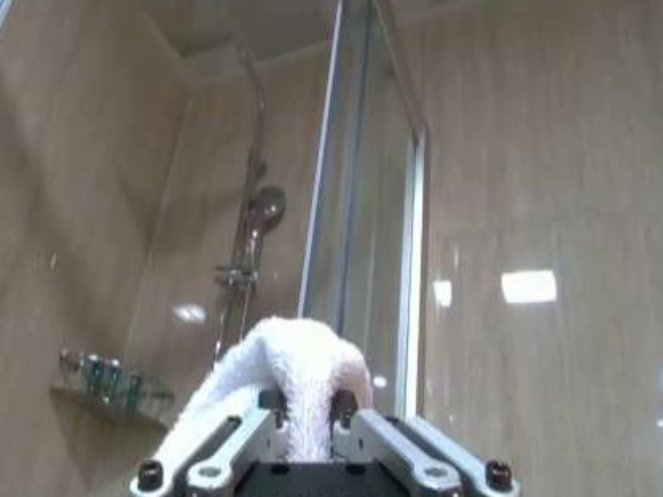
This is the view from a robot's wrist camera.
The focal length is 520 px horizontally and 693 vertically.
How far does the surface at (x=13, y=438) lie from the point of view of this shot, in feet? 3.7 feet
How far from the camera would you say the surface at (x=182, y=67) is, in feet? 5.8 feet
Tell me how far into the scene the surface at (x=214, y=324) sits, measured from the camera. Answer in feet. 4.6 feet
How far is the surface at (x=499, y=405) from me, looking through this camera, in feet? 3.5 feet
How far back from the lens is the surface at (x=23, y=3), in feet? 4.0 feet
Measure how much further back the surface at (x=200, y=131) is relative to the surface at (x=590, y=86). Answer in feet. 1.5 feet
